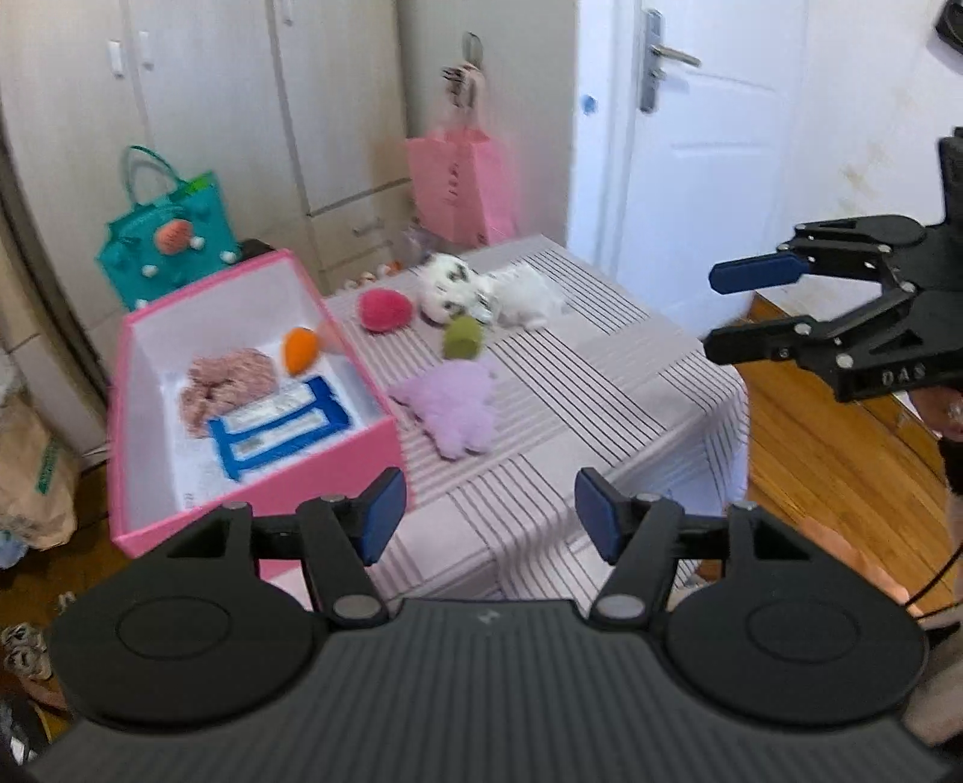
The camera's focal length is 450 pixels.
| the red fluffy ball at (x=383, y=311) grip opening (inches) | 2.5 |
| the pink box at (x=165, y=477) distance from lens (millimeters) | 326 |
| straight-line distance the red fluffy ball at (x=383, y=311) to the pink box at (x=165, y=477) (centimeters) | 29.1 |
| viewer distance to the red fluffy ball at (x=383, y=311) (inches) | 19.2 |
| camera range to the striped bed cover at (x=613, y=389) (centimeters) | 43.7 |
